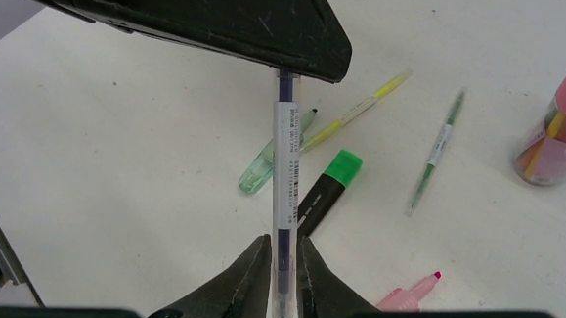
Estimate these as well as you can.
What is the remaining forward travel for the fingers to reach the thin green pen at x=436, y=149? Answer in inches.
=> 7.5 inches.
What is the remaining forward travel for the fingers to reach the pink tube at x=563, y=119? Answer in inches.
=> 5.4 inches.
What is the remaining forward travel for the fingers to reach the thin yellow pen at x=358, y=110? Answer in inches.
=> 9.8 inches.
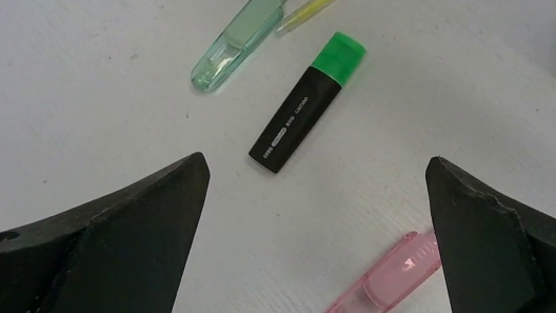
What is the remaining forward travel for the fingers to reach the black green-capped short marker at x=306, y=104? Answer in inches.
=> 3.9 inches.
